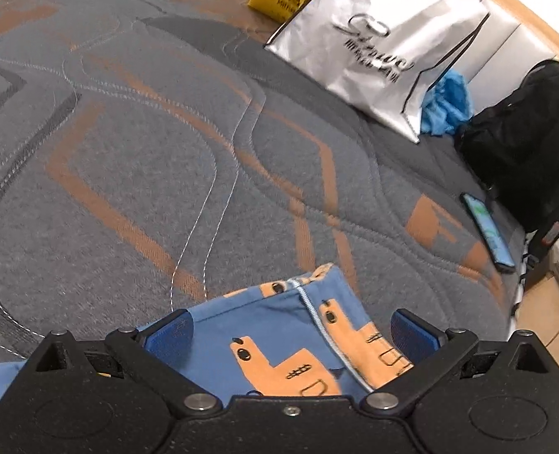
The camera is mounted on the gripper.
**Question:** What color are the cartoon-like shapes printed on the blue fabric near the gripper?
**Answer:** Orange

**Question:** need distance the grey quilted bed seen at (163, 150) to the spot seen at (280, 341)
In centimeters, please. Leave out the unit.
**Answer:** 17.9

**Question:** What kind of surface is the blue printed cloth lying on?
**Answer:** A gray quilted mattress

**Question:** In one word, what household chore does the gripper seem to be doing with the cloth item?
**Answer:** Folding

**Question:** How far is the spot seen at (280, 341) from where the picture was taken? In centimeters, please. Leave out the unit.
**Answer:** 17.7

